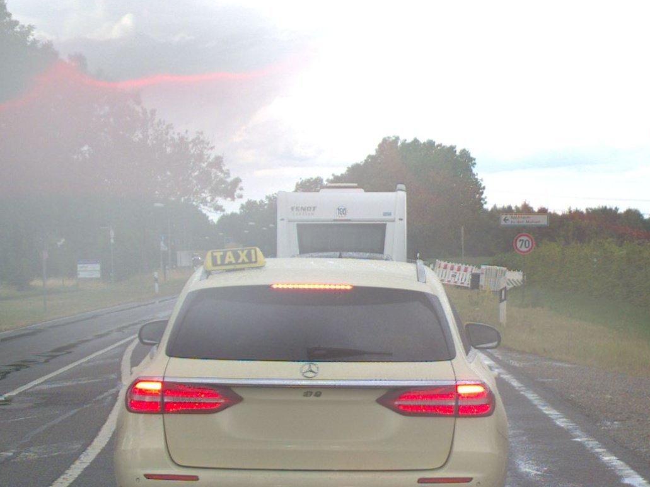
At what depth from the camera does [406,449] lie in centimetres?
922

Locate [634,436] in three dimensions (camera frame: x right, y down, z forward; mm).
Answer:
(2605, 1619, 18122)

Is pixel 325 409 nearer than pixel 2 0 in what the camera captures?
Yes

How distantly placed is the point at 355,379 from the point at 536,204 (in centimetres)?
5313

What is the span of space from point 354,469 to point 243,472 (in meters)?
0.47

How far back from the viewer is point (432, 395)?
9.21 meters

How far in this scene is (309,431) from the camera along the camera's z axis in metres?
9.29

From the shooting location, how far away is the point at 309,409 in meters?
9.25

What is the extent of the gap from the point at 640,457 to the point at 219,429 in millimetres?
7341

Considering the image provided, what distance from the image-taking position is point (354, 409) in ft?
30.3

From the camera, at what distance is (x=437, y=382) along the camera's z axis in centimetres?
929

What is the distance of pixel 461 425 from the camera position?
30.1 feet

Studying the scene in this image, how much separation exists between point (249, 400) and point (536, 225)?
5314 centimetres

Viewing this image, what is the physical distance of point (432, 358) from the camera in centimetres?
928

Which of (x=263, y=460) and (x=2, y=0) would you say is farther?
(x=2, y=0)

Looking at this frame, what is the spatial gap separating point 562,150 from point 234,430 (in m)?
53.4

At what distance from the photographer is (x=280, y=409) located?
9.29 metres

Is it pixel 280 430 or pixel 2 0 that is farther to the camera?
pixel 2 0

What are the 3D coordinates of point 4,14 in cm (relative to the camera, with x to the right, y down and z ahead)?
(-1154, -819, 7801)

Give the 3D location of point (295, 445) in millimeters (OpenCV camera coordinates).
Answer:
(-123, 860, 9221)

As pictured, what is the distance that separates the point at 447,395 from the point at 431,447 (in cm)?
24
